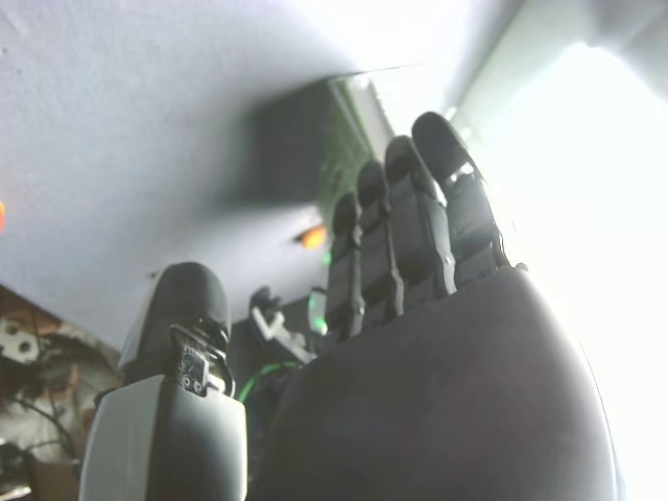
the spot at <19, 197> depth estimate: 30.3 centimeters.
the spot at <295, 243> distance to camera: 65.5 centimeters.
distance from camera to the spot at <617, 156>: 36.5 centimeters.
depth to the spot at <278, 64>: 31.4 centimeters.
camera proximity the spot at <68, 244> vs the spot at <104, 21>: The spot at <104, 21>.
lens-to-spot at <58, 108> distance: 25.7 centimeters.
